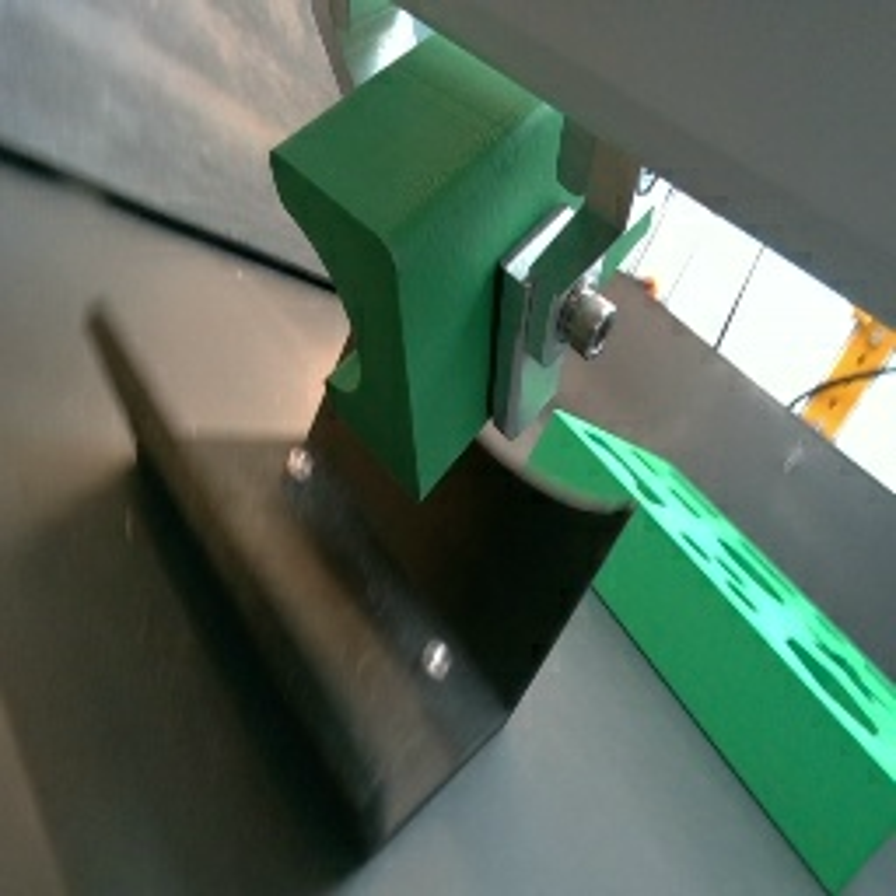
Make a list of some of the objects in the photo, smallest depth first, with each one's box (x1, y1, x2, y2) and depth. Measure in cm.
- black metal bracket: [91, 312, 626, 847], 18.1 cm
- green plastic block: [532, 413, 896, 892], 25.7 cm

